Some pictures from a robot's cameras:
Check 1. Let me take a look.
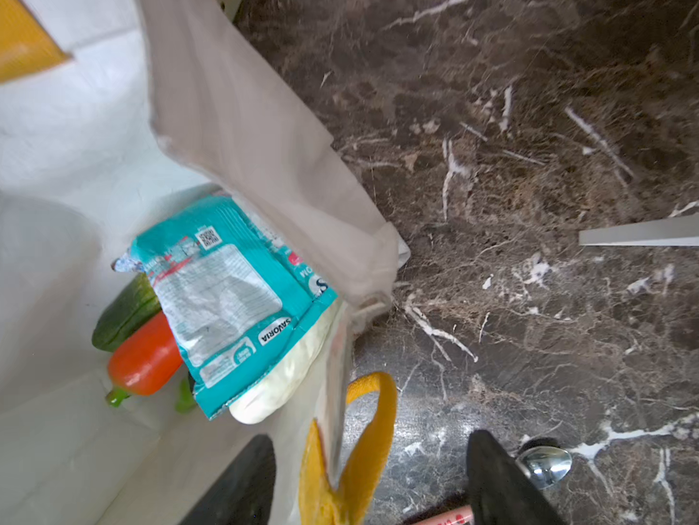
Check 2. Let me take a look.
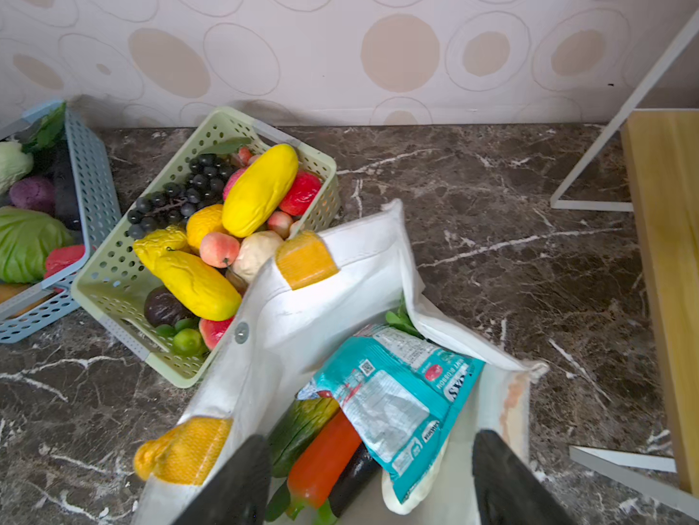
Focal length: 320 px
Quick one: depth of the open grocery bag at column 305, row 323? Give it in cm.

27.9 centimeters

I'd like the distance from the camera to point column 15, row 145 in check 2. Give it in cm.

50.7 centimeters

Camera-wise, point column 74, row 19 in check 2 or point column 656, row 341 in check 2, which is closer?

point column 656, row 341 in check 2

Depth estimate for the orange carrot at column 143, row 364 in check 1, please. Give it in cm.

23.9 centimeters

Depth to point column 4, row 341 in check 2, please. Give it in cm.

48.2 centimeters

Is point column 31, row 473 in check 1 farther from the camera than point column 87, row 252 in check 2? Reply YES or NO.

NO

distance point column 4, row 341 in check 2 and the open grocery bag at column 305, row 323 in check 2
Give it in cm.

48.7 centimeters

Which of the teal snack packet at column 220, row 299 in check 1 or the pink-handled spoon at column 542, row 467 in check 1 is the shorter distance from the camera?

the teal snack packet

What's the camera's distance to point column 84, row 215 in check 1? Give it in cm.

21.1 centimeters

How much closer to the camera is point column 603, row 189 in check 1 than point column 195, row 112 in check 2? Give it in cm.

29.2 centimeters

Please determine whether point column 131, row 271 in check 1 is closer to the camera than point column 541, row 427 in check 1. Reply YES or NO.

YES

